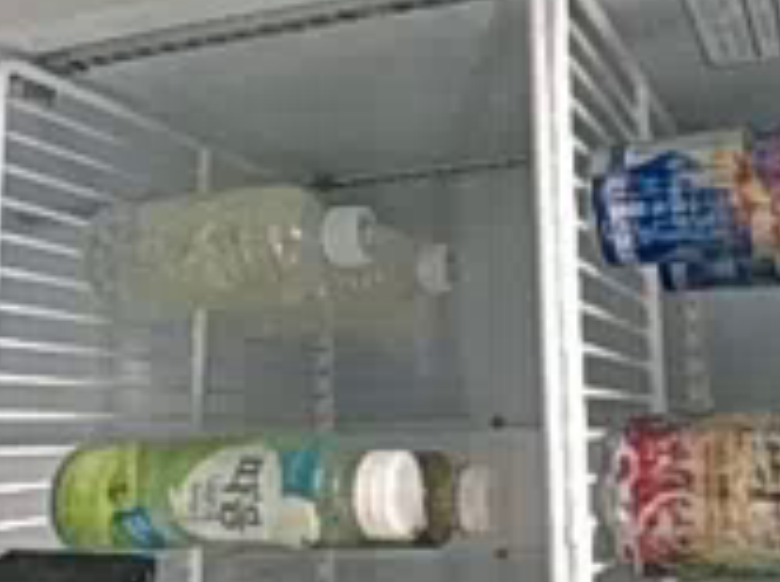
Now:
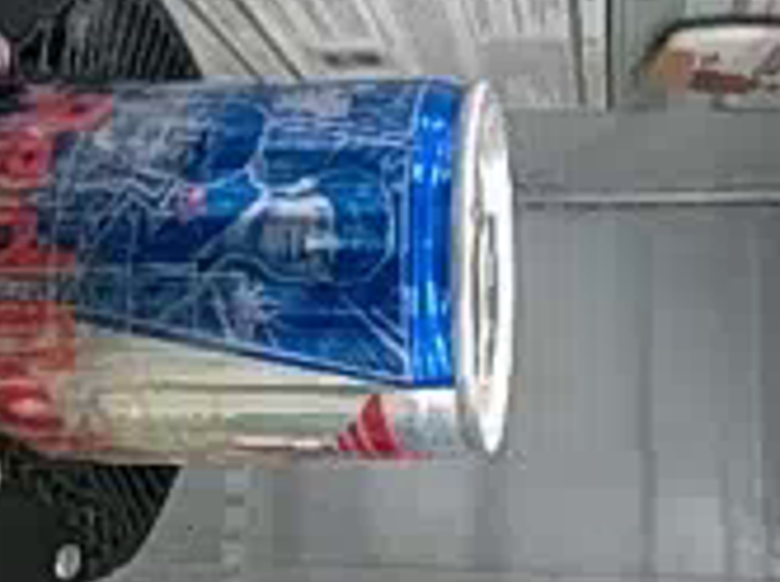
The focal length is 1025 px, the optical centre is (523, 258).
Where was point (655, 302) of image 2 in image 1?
out of view
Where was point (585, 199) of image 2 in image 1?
out of view
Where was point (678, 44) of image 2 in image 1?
out of view
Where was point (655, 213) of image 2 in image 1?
out of view
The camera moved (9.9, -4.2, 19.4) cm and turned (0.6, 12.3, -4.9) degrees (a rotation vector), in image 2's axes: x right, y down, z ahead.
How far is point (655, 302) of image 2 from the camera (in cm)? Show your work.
Match in image 1: out of view, so can't triangulate
Depth ≈ 51.5 cm
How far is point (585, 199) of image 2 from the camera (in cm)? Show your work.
Match in image 1: out of view, so can't triangulate
Depth ≈ 49.0 cm
